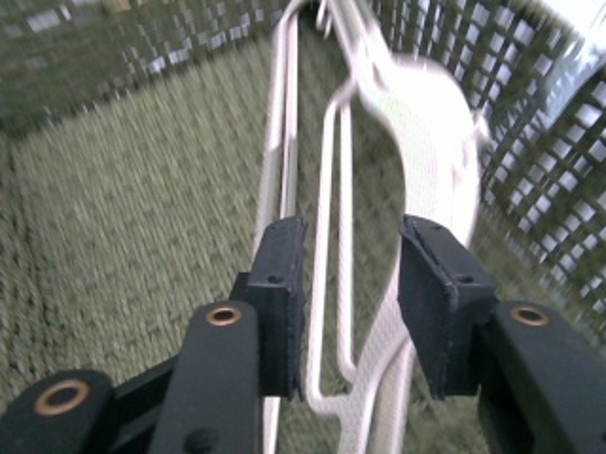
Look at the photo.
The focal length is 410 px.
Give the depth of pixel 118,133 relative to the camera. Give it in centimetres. 29.1
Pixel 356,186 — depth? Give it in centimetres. 25.7
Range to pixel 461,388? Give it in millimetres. 77
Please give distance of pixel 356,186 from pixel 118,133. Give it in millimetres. 172
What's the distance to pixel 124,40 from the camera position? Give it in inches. 11.1
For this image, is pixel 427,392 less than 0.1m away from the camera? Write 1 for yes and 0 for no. 0
